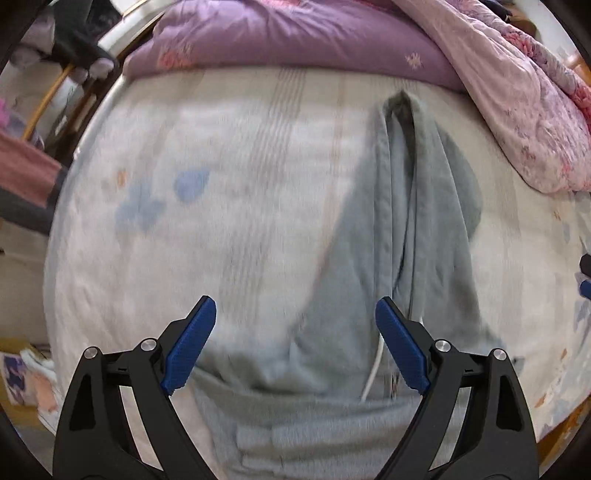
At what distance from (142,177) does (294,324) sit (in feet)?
1.082

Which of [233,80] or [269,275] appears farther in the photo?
[233,80]

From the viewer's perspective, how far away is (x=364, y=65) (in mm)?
316

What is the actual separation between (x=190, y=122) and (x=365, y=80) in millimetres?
326

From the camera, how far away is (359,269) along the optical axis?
254 mm

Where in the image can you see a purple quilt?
(288, 41)

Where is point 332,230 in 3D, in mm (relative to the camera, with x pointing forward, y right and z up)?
(272, 45, 10)

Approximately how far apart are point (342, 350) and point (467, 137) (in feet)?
1.352

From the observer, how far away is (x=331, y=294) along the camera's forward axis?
0.819 feet

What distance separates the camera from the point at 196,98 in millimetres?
341

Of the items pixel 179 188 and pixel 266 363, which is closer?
pixel 266 363

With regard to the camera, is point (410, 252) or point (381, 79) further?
point (381, 79)

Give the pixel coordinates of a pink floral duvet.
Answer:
(525, 103)

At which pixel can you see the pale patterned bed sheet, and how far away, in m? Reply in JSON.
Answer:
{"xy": [229, 207], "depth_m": 0.285}

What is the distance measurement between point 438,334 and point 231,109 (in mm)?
454

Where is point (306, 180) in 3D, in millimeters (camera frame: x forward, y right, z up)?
(288, 14, 75)

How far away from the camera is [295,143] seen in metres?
0.303

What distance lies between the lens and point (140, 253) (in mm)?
277

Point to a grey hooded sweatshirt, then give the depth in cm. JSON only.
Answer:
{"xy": [403, 236], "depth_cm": 25.3}

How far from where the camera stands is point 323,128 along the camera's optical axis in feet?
1.007

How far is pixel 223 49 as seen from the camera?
0.319 m
